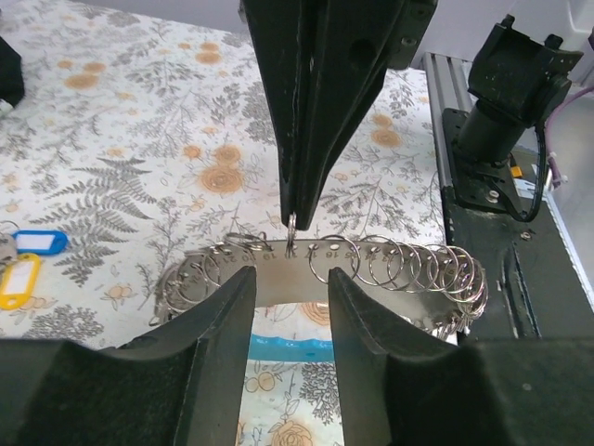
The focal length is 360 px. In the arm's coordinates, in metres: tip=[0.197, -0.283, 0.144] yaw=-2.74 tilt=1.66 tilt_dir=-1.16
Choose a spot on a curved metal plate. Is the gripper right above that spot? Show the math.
Curved metal plate: pixel (278, 274)
Where the gripper would land: (271, 391)
Offset right in the picture ≈ -0.003 m
Offset up in the picture ≈ 0.013 m
Picture right, in the arm's axes = (cos(yaw), sin(yaw)) = (cos(-2.74), sin(-2.74)) = (-0.920, -0.391)
Picture up, in the arm's axes = (-sin(yaw), cos(yaw)) = (0.391, -0.920)
Move = offset right × picture right + offset up × picture up = -0.003 × (-0.920, -0.391) + 0.013 × (0.391, -0.920) = (0.008, -0.011) m
Goal = tip + move = (0.197, -0.283) + (0.008, -0.011) = (0.205, -0.294) m
Distance to move = √(0.008² + (-0.011)²) = 0.014 m
Lined up (within 0.02 m)? 0.014 < 0.02, so yes
